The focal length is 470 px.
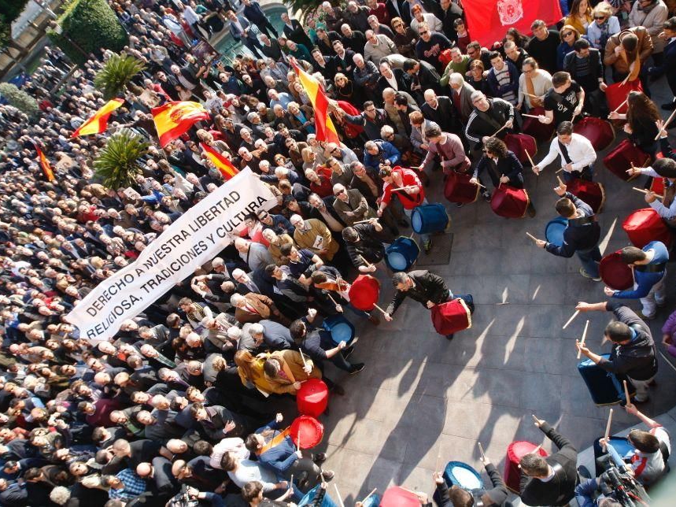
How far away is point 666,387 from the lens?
600 cm

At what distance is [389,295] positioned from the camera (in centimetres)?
925

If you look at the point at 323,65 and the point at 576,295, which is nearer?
the point at 576,295

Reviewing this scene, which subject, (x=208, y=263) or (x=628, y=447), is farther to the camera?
(x=208, y=263)

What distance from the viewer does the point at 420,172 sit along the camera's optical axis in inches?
375

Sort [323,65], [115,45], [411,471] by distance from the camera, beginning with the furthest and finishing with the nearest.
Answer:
1. [115,45]
2. [323,65]
3. [411,471]

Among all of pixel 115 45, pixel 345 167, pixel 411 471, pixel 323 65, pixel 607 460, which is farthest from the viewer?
pixel 115 45

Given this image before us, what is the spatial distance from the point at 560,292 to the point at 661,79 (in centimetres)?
477

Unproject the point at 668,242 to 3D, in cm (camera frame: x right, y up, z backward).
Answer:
(440, 15, -624)

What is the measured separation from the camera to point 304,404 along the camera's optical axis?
7.40m

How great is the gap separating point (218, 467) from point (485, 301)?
494 cm

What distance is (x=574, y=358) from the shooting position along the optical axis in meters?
6.73

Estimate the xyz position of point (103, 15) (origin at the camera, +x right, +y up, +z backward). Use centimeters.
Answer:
(-1185, 1203, -2369)

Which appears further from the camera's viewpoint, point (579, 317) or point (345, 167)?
point (345, 167)

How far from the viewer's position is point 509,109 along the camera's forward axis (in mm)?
8247

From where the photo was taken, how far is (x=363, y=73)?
10.6 meters

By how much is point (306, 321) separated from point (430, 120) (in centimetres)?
445

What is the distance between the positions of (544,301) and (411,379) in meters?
2.51

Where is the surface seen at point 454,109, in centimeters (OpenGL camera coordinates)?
(231, 285, -929)

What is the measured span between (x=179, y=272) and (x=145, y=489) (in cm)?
398

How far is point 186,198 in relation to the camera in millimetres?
11909

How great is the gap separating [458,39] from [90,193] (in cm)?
1161

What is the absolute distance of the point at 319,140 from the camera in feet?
31.7
